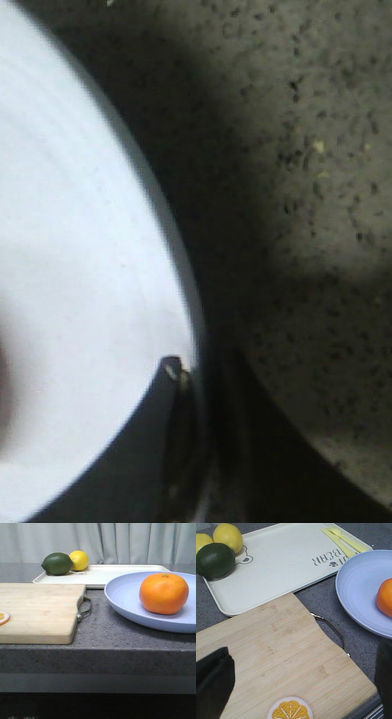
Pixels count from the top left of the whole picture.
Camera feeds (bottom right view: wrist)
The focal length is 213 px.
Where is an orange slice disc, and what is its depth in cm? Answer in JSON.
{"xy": [290, 714], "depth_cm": 27.1}
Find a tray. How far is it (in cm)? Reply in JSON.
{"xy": [287, 567], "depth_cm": 49.7}
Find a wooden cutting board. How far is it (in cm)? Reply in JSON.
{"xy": [275, 662], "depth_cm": 32.2}
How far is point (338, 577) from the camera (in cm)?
42.8
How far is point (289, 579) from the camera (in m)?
0.469
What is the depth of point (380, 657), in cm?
10.2
